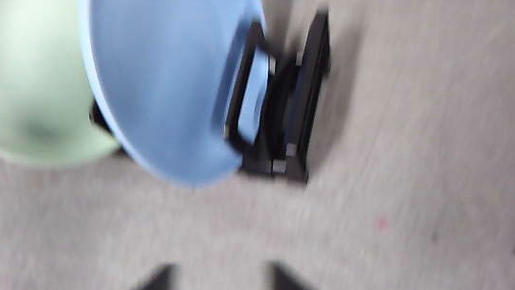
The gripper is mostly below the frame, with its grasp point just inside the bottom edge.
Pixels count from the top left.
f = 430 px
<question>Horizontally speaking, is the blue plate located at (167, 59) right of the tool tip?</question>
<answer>Nope</answer>
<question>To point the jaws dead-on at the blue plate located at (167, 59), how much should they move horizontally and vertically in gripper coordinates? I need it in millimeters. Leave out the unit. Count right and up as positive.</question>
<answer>-37, 36</answer>
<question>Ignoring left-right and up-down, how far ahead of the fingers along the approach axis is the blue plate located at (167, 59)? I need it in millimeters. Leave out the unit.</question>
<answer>211</answer>
